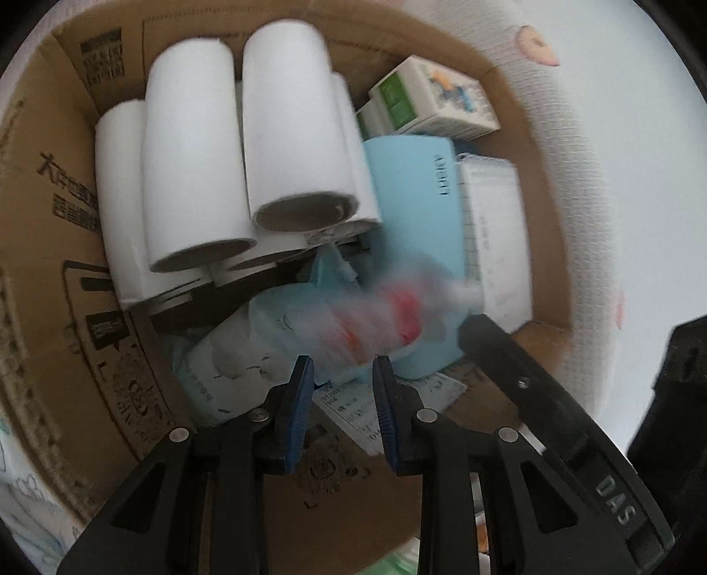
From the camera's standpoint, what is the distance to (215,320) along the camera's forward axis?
212mm

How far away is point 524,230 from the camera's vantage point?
20.4cm

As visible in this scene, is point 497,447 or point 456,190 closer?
point 497,447

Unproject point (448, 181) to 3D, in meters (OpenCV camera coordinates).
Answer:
(0.071, -0.081, 0.172)

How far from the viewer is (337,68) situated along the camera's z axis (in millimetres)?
132

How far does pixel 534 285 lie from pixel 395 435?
0.734 feet

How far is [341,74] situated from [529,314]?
26.1 cm

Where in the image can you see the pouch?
[389, 319]

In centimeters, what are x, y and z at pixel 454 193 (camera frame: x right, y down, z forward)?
(7.6, -7.4, 17.5)

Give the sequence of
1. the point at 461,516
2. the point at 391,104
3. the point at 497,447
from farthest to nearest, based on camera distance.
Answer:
the point at 391,104
the point at 497,447
the point at 461,516

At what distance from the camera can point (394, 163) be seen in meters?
0.16

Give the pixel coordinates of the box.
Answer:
[39, 247]

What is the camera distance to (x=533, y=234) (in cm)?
20.2

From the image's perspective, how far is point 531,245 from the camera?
20.7 cm

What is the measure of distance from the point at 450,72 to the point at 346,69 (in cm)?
8.9

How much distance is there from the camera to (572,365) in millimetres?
200

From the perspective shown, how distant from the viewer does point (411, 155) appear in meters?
0.16

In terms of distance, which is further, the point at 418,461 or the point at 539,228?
the point at 539,228

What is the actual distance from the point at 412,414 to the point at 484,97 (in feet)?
0.86
